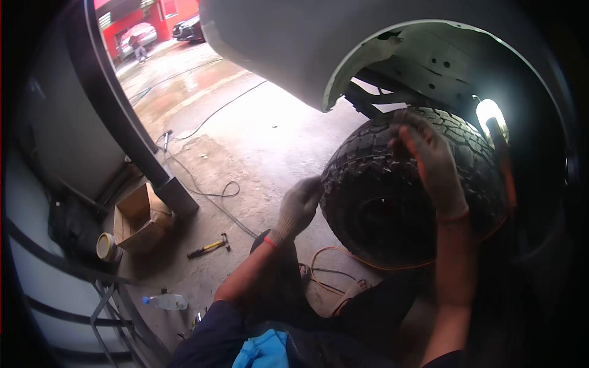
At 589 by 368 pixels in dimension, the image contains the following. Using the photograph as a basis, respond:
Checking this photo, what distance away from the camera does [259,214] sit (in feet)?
3.623

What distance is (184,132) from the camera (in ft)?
5.042

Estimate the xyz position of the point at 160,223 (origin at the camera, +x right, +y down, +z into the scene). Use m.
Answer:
(-0.748, 0.179, 0.865)

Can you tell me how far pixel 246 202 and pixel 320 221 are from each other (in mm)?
474

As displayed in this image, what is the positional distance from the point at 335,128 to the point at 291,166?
0.544m

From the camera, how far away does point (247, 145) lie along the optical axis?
1.397 meters

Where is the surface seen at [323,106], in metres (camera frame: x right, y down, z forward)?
(0.096, -0.265, 0.535)

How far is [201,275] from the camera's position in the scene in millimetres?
898

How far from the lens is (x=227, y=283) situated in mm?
354

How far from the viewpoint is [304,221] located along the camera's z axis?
0.403 meters

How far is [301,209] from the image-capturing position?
391 mm

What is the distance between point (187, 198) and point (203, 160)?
1.557ft

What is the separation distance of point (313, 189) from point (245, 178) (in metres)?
0.932

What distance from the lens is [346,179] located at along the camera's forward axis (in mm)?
528

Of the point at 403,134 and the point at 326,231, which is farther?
the point at 326,231

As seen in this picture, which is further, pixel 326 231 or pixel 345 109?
pixel 345 109

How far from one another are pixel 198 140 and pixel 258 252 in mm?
1463

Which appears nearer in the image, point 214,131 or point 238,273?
point 238,273

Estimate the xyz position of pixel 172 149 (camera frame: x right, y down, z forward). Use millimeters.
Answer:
(-1087, -385, 1430)

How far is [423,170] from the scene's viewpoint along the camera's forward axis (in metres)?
0.219

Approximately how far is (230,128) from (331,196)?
125.6cm

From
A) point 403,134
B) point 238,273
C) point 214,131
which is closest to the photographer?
point 403,134

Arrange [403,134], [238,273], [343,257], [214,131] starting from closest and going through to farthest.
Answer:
[403,134] < [238,273] < [343,257] < [214,131]
